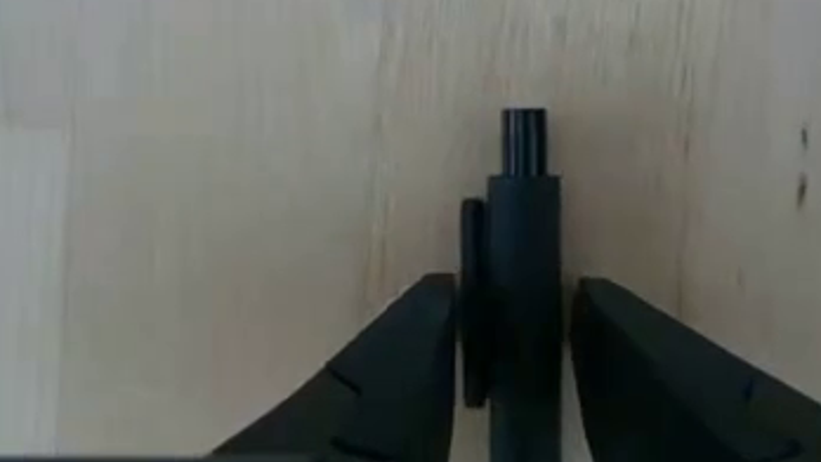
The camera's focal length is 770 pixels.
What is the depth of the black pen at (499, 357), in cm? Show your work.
Real size ≈ 1.2 cm
Edges: (465, 357), (560, 357)
Size in the image = 560 - 465 = 95 px
Distance from the camera = focal length × real size / size in the image = 770 × 1.2 / 95 = 9.7 cm
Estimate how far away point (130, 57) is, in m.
0.102
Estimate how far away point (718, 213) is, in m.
0.096
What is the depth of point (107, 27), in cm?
10.2
